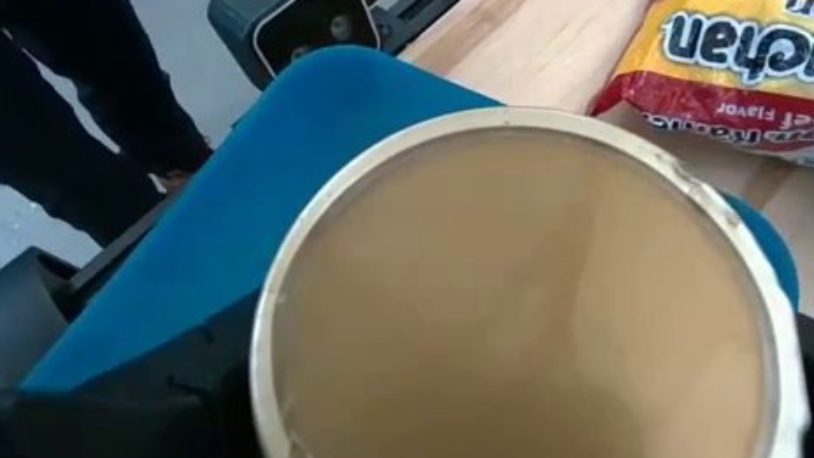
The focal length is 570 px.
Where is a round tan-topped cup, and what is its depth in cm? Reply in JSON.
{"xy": [527, 339], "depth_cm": 7.5}
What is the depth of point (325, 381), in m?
0.069
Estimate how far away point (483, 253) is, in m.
0.074
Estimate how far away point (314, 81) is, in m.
0.140
